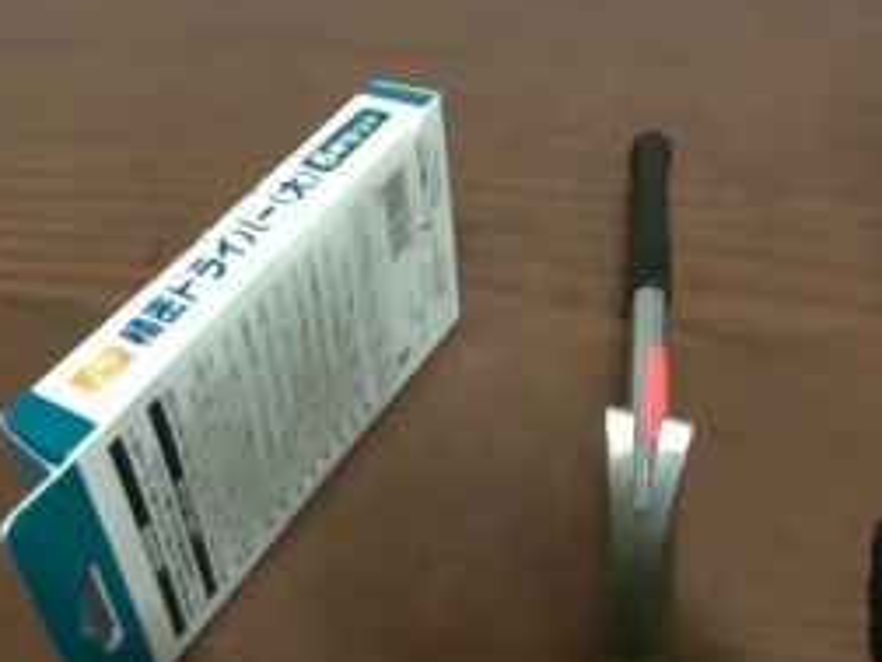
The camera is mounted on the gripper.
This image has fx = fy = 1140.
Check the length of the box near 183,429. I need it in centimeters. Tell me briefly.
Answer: The real-world length of the box near 183,429 comes to approximately 14.5 cm.
